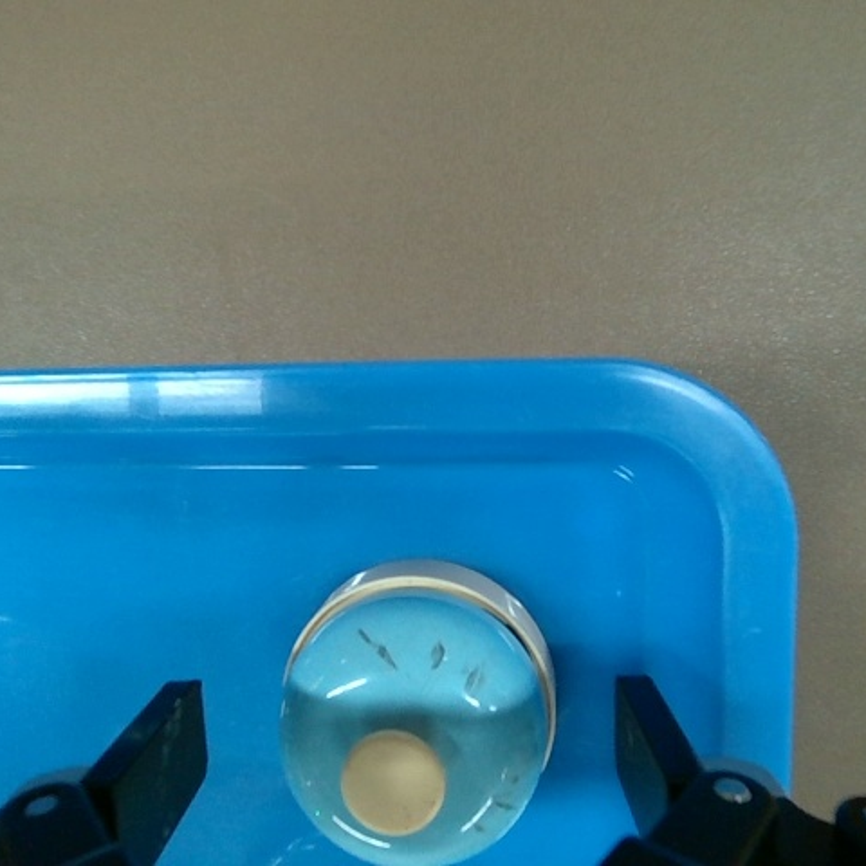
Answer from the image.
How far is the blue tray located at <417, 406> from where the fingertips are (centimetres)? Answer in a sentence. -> The straight-line distance between the gripper tips and the blue tray located at <417, 406> is 7.2 cm.
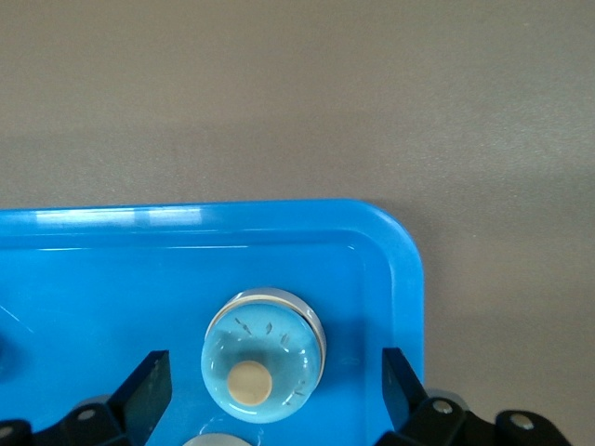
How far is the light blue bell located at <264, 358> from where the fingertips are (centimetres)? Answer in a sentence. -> The straight-line distance between the gripper tips and the light blue bell located at <264, 358> is 0.7 cm.
